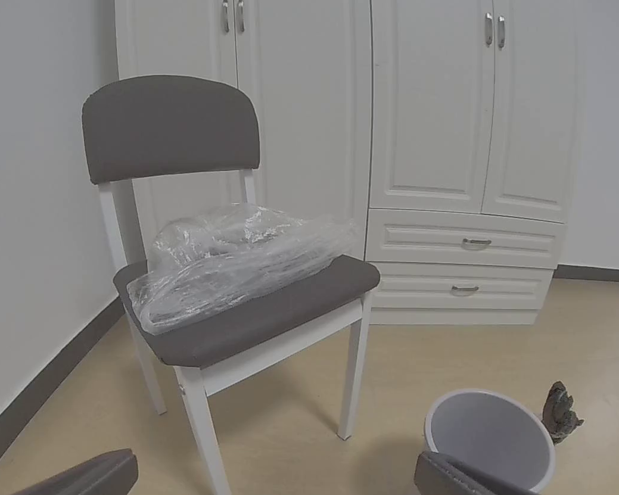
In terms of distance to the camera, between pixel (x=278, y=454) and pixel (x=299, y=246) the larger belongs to pixel (x=278, y=454).
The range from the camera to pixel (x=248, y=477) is 0.54 m.
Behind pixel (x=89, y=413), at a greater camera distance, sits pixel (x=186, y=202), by 0.35 m.
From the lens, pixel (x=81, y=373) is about 0.81 m away.
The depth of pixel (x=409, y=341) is 1.06 m.
